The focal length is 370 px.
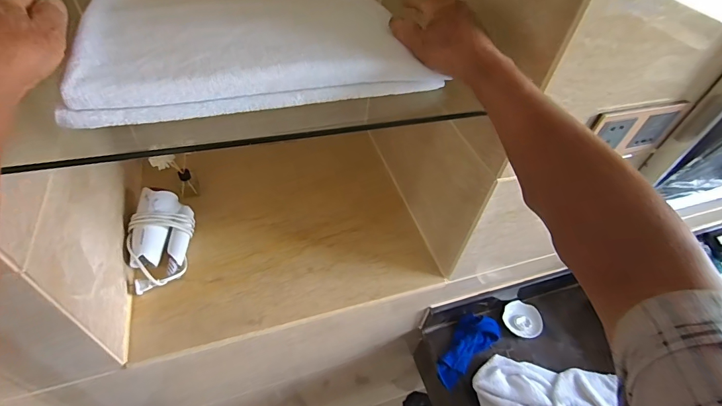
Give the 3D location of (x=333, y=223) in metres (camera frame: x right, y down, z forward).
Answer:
(-0.060, 0.046, 0.808)

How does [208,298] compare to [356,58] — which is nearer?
[356,58]

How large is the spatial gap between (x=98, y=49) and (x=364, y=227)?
546mm

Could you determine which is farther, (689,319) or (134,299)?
(134,299)

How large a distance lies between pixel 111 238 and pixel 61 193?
17.4 cm

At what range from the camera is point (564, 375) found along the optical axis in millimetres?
851

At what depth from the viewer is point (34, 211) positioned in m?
0.43

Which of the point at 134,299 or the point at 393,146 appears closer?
the point at 134,299

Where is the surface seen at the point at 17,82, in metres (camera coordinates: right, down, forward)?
(-0.282, -0.099, 0.305)

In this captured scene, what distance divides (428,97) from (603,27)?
0.20 meters

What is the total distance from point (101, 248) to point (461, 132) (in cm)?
63.4

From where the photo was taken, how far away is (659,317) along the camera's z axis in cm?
26.3

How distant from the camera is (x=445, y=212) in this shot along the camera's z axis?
0.74 m

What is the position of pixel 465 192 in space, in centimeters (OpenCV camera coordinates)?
(18.8, -1.8, 66.7)

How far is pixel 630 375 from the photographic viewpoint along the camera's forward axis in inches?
10.48

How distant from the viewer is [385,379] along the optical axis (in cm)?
151.7

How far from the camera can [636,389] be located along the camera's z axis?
0.26 metres

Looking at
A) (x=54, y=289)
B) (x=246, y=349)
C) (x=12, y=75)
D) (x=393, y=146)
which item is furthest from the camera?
(x=246, y=349)

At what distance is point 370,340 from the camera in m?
1.55

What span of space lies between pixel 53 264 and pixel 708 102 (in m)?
0.96

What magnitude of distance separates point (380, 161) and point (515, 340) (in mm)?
574

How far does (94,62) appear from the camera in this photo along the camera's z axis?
37.2 centimetres

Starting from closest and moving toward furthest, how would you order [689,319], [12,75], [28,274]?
[689,319] → [12,75] → [28,274]
